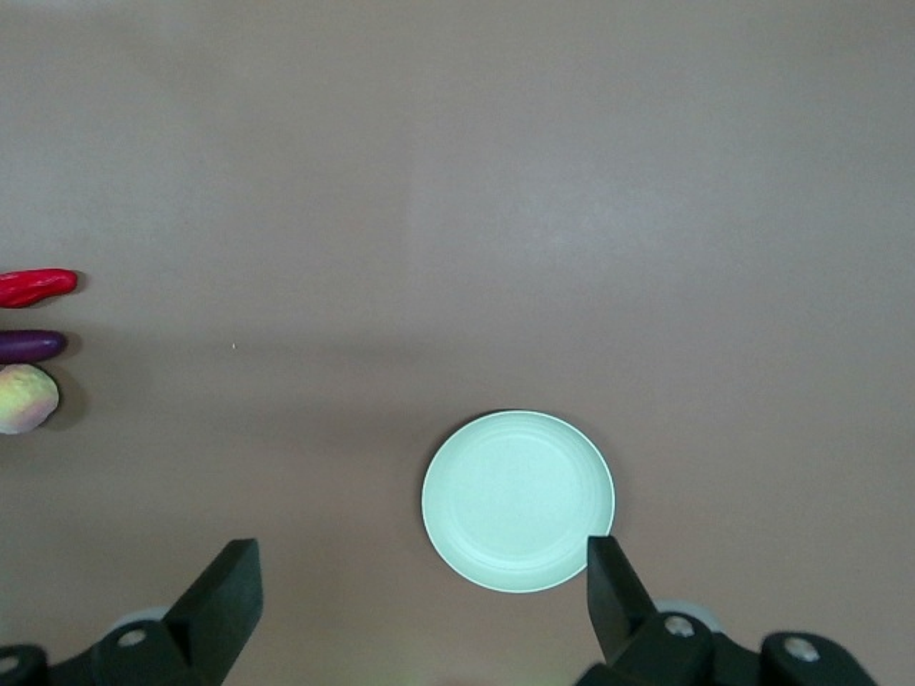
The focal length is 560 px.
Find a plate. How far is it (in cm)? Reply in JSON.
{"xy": [519, 485], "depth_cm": 65.8}
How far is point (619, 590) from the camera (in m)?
0.12
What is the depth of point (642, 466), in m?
0.66
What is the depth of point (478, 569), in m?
0.66
